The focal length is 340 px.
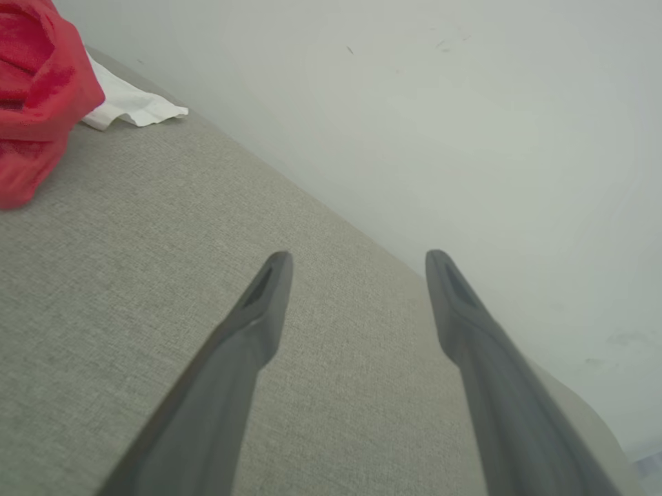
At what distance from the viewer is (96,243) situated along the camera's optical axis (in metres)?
0.233

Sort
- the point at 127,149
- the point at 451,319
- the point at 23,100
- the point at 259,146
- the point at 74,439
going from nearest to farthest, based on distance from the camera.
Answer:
1. the point at 451,319
2. the point at 74,439
3. the point at 23,100
4. the point at 127,149
5. the point at 259,146

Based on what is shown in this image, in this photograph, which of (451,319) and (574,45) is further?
(574,45)

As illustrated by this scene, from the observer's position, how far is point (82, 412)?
0.572 feet

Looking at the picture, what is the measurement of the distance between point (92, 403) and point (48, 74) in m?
0.187

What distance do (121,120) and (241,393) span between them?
1.146 ft

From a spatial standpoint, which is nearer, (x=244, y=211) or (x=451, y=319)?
(x=451, y=319)

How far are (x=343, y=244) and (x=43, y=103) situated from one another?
11.47 inches

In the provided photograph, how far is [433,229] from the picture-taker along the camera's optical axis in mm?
636

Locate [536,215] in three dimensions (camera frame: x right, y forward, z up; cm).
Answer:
(38.2, 58.3, 6.1)

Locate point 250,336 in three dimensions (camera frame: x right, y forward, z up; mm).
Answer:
(-18, 78, -20)

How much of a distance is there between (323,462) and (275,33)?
1.842 ft

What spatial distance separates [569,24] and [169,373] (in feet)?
2.076

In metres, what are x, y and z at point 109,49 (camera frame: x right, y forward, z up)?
(-0.366, 0.575, 0.330)

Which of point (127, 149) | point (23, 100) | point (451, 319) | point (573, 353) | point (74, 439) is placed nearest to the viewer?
point (451, 319)

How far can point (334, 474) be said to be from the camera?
22.0 cm

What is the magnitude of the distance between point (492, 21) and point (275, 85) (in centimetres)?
34.8

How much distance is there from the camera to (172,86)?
0.588 metres

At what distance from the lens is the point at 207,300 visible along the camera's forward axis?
251 millimetres

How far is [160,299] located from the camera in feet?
0.761

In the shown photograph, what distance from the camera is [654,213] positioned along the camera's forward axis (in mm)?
539

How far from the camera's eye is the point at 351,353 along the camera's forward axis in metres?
0.295
